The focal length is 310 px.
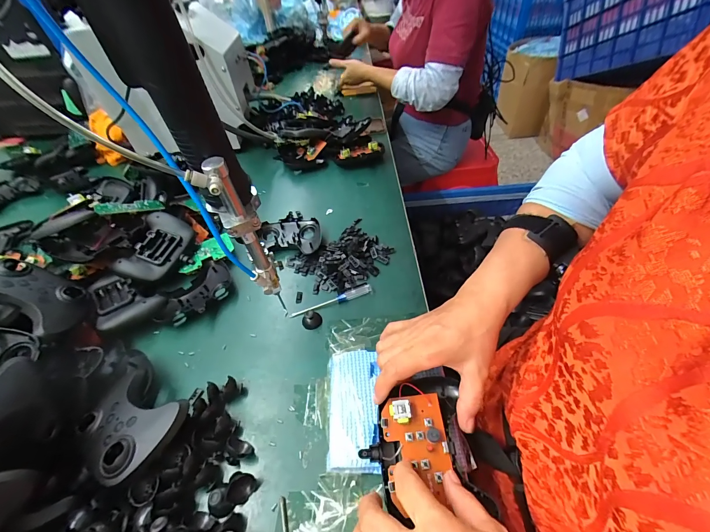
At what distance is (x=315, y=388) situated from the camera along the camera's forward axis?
362 mm

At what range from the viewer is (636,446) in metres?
0.16

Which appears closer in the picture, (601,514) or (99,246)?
(601,514)

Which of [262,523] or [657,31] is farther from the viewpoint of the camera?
[657,31]

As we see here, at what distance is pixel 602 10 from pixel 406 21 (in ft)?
4.09

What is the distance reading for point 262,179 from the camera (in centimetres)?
70.4

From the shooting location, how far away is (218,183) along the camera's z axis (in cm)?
20.1

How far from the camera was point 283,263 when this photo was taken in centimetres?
51.1

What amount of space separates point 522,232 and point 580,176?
7.8cm

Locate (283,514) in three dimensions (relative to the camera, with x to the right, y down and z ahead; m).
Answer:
(-0.065, 0.227, 0.283)

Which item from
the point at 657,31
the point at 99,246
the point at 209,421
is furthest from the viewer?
the point at 657,31

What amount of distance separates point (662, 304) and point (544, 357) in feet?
0.39

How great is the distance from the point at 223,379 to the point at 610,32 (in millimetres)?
2117

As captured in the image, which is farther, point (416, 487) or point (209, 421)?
point (209, 421)

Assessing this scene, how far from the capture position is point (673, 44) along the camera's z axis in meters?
1.12

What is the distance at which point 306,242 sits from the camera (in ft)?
1.76

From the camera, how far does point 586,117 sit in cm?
165.8

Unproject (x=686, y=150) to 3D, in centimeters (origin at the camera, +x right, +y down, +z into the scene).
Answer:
(19.6, -6.8, 18.3)

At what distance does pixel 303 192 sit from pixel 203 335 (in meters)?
0.36

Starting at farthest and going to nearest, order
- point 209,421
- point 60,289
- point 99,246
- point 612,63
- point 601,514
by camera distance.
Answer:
1. point 612,63
2. point 99,246
3. point 60,289
4. point 209,421
5. point 601,514

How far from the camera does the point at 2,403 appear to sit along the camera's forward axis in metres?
0.28

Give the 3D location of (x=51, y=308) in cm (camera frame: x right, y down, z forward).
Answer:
(-36.6, 5.1, 37.5)

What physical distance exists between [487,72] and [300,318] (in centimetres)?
109.0
